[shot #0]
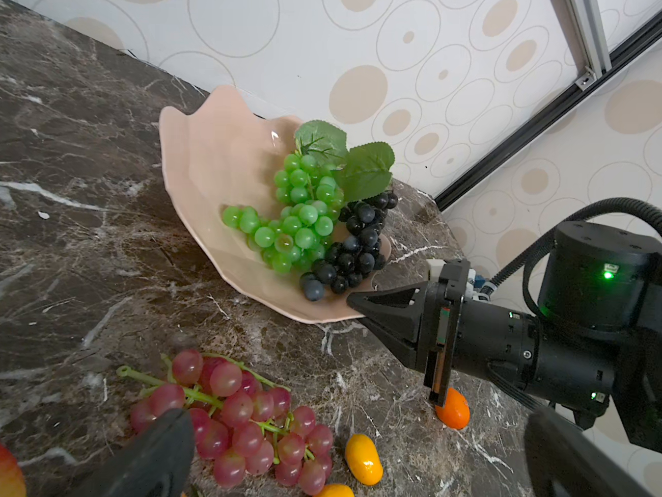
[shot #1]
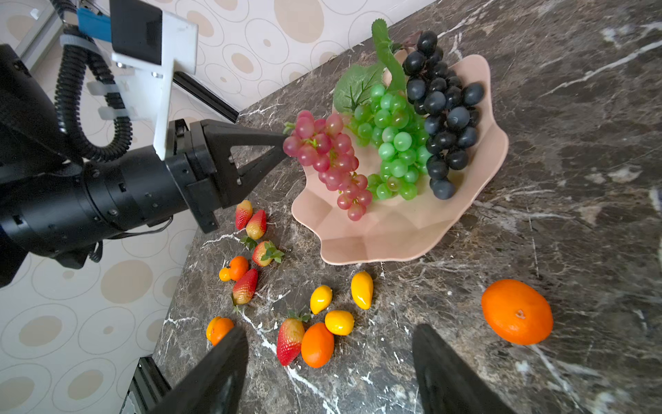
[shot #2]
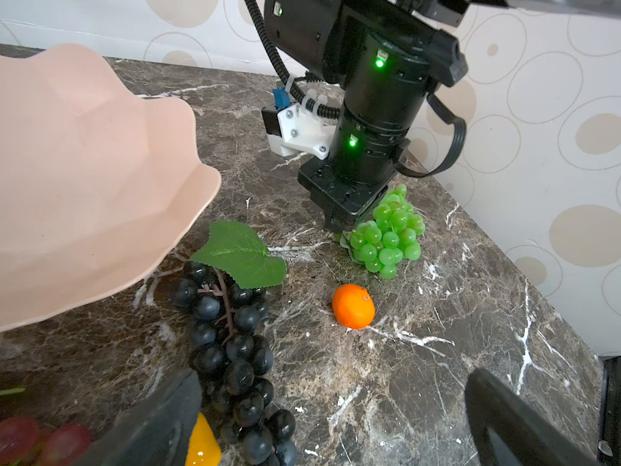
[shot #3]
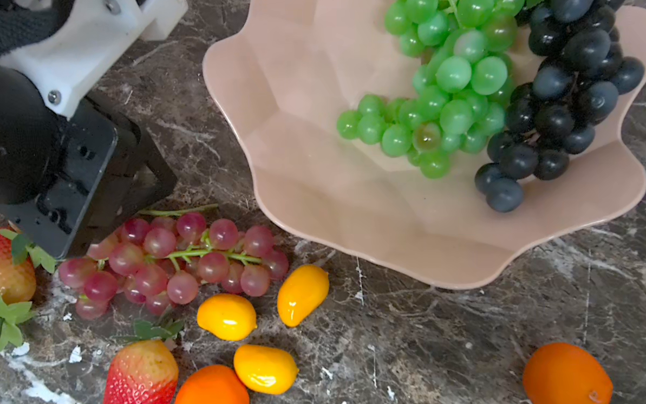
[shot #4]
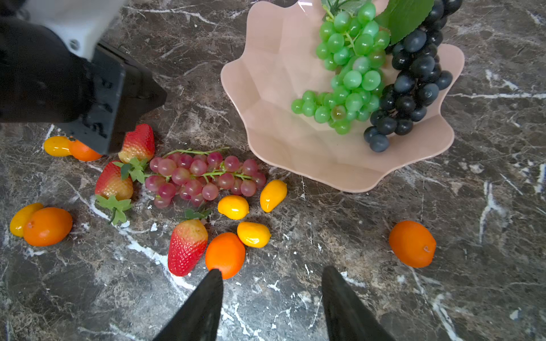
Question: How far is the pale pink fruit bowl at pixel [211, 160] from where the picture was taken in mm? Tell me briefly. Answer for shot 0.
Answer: Looks like 342mm.

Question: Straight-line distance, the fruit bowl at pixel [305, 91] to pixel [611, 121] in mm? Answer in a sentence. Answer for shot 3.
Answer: They're about 185mm apart.

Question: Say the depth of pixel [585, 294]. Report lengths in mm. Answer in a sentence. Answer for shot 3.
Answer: I'd say 239mm.

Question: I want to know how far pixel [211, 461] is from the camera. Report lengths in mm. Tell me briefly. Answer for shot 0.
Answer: Roughly 234mm.

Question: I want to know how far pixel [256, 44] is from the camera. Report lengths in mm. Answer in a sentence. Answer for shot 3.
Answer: Pixel [256, 44] sits about 249mm away.

